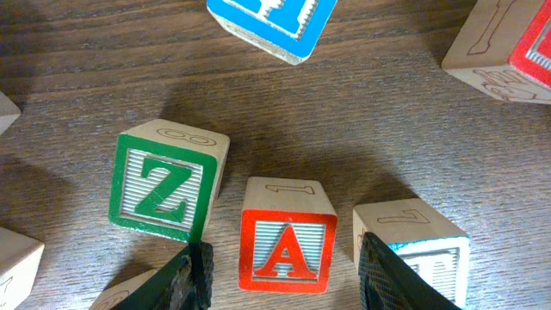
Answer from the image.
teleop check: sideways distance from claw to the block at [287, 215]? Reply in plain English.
Measured sideways from the fingers, the position of the block at [287, 215] is 0.5 centimetres to the right.
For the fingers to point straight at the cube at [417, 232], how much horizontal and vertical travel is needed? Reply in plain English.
The planar move that aligns the end effector with the cube at [417, 232] is 5.0 centimetres to the right and 0.7 centimetres up.
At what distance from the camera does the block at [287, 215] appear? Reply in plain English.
Seen from the camera, the block at [287, 215] lies at a depth of 8.8 centimetres.
